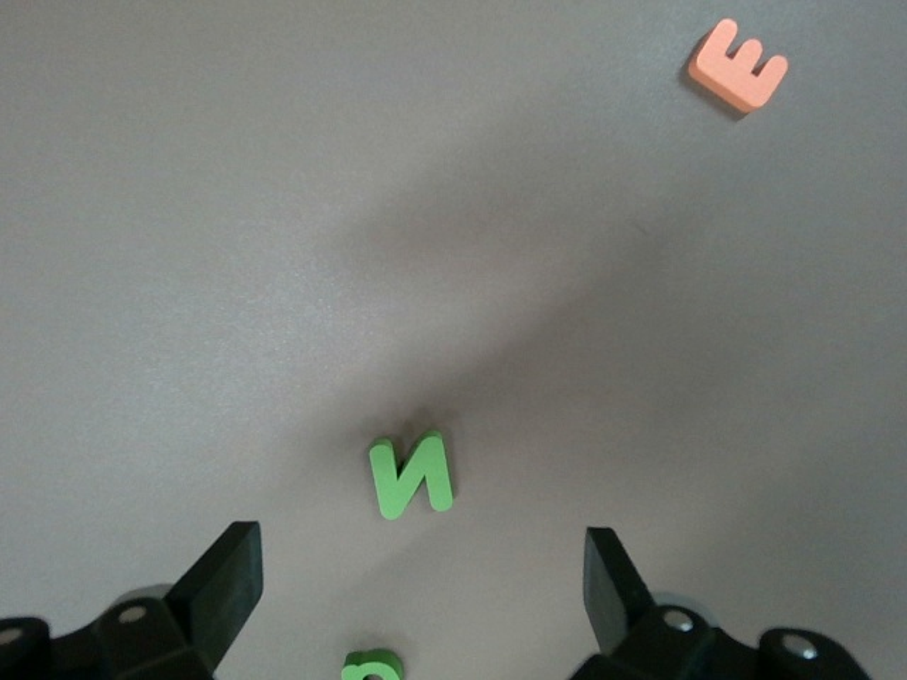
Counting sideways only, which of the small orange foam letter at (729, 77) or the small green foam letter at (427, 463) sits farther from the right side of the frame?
The small green foam letter

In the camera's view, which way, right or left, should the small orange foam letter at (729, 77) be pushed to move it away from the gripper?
Right

